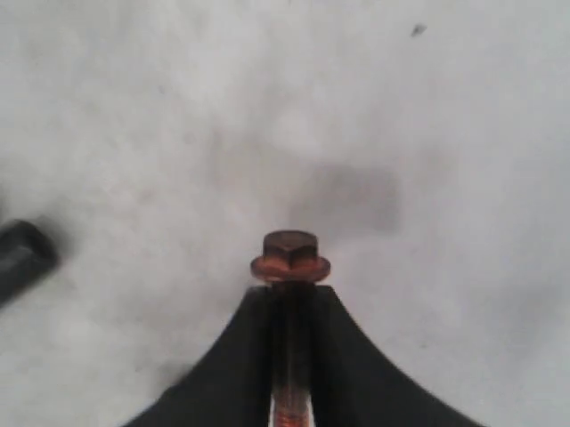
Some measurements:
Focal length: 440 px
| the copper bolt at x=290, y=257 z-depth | 10.2 cm |
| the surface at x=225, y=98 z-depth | 14.1 cm |
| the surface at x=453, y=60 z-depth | 15.3 cm |
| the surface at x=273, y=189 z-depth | 14.8 cm |
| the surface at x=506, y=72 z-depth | 15.7 cm |
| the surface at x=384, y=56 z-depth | 14.9 cm |
